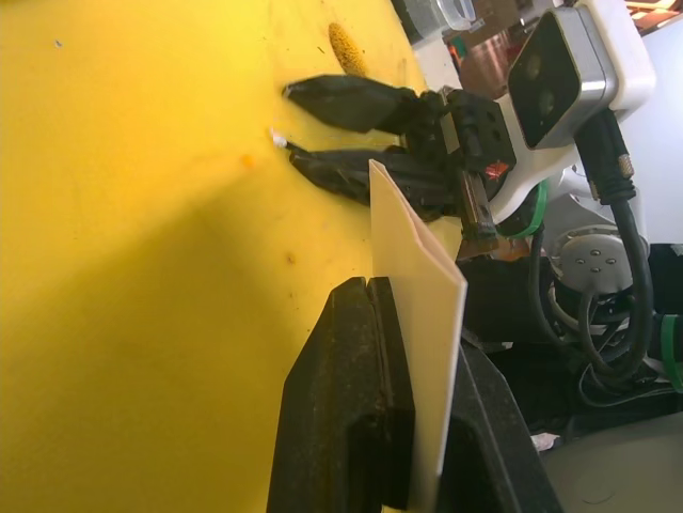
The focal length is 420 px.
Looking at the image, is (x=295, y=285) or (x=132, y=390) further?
(x=295, y=285)

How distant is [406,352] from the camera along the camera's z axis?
0.216 feet

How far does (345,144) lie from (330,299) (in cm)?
13.5

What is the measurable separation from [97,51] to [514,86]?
15.9 cm

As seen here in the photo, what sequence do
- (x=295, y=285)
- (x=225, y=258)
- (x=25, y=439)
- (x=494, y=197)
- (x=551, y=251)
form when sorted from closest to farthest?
(x=25, y=439), (x=225, y=258), (x=295, y=285), (x=494, y=197), (x=551, y=251)

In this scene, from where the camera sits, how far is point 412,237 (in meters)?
0.065

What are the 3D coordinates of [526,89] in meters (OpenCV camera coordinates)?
(0.077, -0.070, 0.173)

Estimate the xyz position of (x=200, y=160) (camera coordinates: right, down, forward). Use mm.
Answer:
(-42, -29, 125)

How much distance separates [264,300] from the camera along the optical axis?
131 mm

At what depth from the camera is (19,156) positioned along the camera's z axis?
86mm

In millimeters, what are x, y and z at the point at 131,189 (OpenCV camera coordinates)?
(-52, -17, 104)

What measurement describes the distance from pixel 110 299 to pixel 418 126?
16.1 centimetres

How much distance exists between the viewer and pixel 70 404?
3.18 inches

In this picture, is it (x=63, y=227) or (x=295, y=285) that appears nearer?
(x=63, y=227)

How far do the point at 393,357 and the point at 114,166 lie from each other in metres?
0.082

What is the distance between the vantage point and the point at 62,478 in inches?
3.02

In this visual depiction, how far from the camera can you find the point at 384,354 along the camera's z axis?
0.215 ft

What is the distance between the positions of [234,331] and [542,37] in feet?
0.511

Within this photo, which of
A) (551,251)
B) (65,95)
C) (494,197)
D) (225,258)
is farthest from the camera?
(551,251)

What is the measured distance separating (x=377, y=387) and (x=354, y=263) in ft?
0.403

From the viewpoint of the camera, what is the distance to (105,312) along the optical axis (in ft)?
0.297

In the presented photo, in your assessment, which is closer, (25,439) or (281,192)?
(25,439)

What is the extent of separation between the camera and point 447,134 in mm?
193
